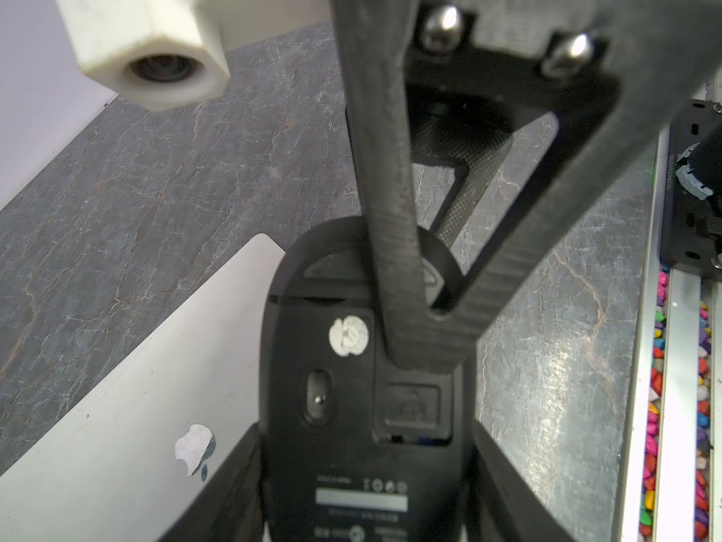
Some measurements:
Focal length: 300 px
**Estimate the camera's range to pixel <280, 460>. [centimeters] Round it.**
7 cm.

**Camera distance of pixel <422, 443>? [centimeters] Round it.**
7 cm.

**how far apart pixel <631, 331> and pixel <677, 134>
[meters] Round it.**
0.21 m.

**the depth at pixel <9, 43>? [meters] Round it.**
0.37 m.

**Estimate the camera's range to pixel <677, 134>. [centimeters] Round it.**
31 cm.

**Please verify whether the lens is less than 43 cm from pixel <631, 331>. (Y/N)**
Y.

